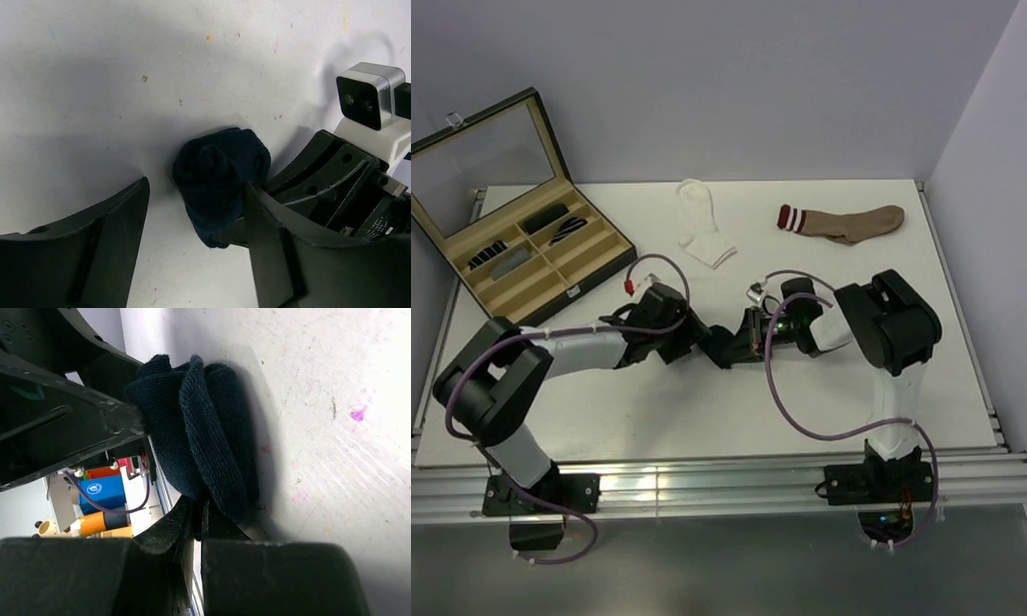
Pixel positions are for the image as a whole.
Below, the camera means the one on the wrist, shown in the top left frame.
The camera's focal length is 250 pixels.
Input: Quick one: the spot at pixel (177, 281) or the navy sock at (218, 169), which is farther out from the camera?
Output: It's the spot at pixel (177, 281).
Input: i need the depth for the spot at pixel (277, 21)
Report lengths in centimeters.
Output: That's 16.4 cm.
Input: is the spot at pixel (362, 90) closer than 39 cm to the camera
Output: yes
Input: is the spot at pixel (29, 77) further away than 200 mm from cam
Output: no
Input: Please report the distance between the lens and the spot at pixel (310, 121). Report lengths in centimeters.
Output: Around 23.8 cm.
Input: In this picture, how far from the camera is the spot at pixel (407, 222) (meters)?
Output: Somewhere near 0.208 m.
